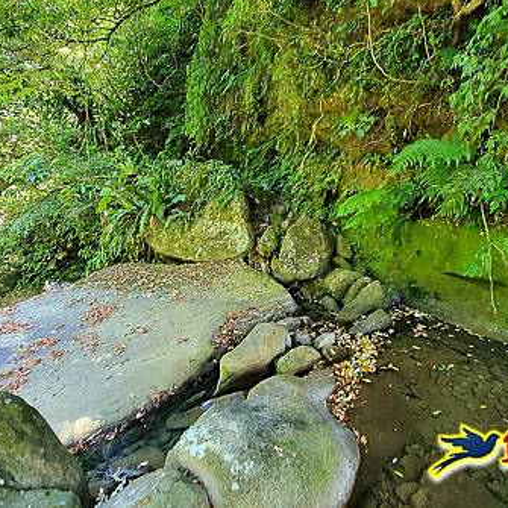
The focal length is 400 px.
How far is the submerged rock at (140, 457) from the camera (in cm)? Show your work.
Edges: (115, 461), (163, 463)
Real size ≈ 31.2 cm
Apparent size = √((163 - 115)² + (463 - 461)²) = 48 px
Depth = focal length · real size / apparent size = 400 · 31.2 / 48 = 260.0 cm
